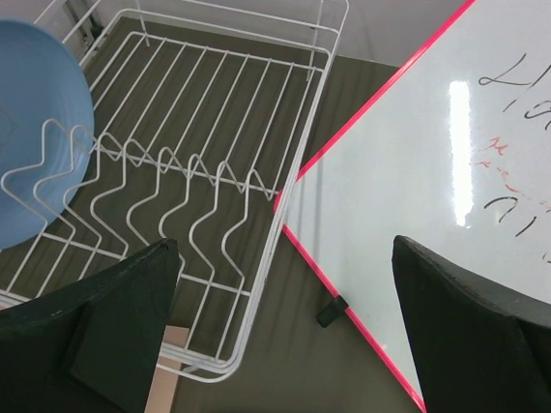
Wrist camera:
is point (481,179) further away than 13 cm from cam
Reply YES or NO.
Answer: YES.
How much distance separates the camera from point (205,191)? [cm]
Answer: 41.7 cm.
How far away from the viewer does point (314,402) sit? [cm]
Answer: 32.8 cm.
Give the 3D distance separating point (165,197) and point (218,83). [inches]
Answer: 6.8 in.
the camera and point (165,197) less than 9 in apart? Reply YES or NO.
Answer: NO.
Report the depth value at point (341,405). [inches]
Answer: 12.9 in.
